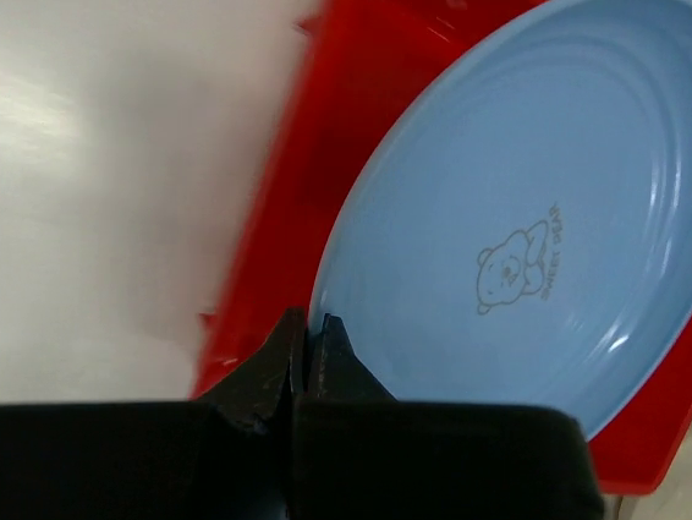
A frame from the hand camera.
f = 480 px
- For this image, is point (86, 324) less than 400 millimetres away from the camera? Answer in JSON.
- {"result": true}
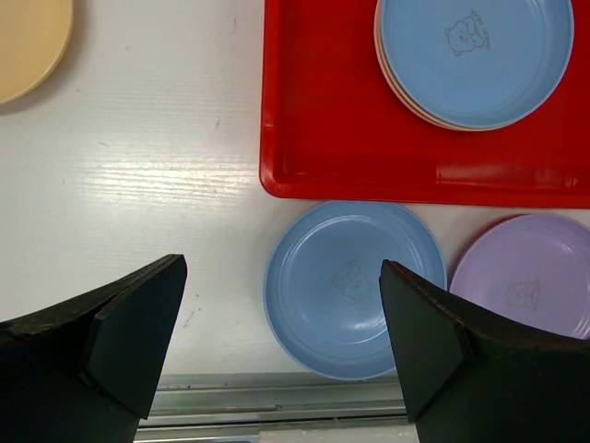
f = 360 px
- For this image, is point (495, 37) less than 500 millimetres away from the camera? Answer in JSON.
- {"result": true}
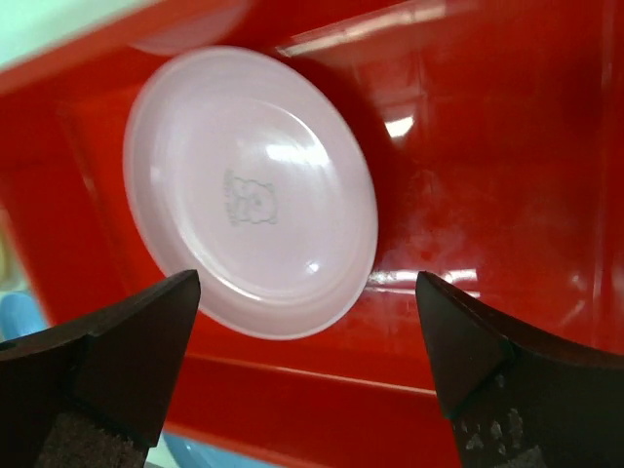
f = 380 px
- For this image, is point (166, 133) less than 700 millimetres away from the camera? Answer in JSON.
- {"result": true}
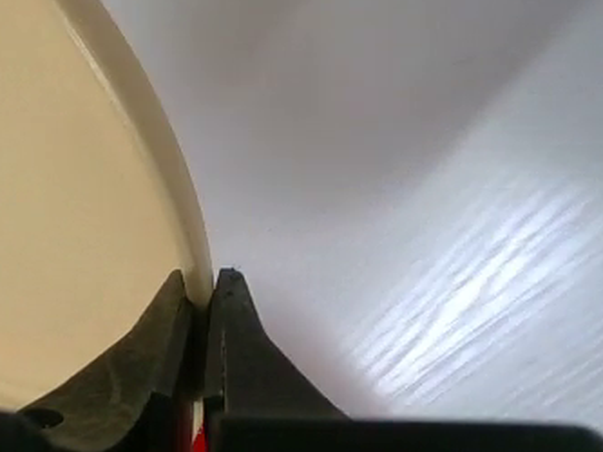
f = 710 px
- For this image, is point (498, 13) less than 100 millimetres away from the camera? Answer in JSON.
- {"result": false}
